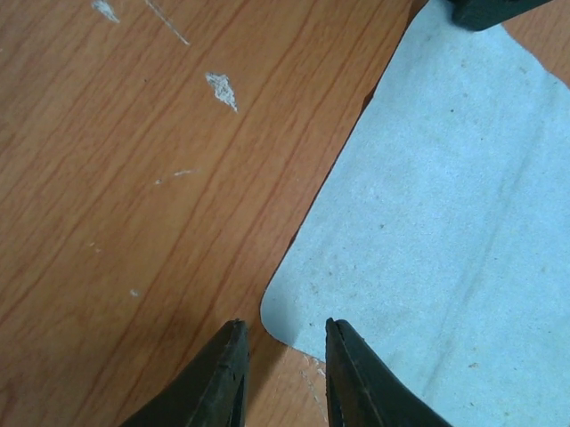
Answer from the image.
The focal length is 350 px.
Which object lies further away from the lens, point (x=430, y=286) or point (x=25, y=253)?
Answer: point (x=430, y=286)
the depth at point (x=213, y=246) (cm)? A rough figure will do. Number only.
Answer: 10
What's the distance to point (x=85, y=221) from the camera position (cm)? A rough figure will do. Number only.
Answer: 9
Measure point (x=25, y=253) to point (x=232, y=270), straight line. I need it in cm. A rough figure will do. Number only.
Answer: 5
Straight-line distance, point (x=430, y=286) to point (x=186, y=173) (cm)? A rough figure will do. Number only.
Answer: 9
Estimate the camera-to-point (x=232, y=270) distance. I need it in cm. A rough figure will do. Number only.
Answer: 10
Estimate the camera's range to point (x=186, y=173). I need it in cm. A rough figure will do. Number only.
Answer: 10
